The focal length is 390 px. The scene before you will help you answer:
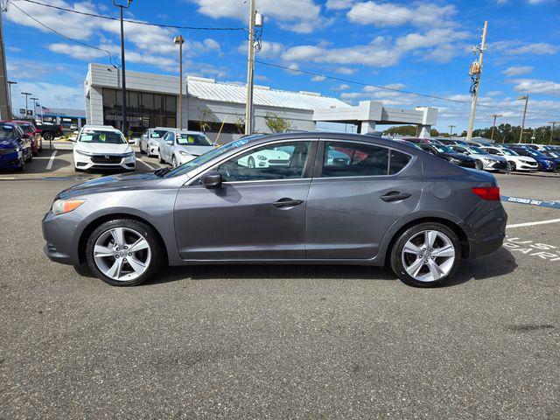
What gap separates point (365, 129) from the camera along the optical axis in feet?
165

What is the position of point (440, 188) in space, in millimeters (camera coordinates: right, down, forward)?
(1631, -218, 3924)

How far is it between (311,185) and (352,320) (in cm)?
132

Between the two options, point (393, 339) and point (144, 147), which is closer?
point (393, 339)

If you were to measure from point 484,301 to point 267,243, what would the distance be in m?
2.17

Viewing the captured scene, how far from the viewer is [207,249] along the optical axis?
148 inches

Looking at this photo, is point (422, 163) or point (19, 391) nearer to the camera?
point (19, 391)

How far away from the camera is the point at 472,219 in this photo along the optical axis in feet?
13.0

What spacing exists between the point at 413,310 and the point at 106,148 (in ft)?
39.3

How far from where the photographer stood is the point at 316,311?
3418 mm

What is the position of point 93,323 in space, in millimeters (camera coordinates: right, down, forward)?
(-1488, 903, 3078)

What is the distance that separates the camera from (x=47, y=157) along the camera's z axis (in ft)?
58.2

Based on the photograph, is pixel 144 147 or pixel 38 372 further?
pixel 144 147

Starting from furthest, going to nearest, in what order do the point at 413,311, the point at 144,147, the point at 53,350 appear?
the point at 144,147 > the point at 413,311 > the point at 53,350

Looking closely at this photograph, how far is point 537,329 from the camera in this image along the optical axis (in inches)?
127

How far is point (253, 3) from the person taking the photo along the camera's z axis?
2197 centimetres

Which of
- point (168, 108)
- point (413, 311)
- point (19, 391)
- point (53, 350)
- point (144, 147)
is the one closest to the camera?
point (19, 391)

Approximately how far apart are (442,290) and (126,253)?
320 cm

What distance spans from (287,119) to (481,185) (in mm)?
47008

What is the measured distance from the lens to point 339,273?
14.3 feet

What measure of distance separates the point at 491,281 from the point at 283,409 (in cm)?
315

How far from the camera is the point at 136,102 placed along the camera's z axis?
40906mm

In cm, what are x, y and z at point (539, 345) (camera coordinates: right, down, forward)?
(199, 104, 296)
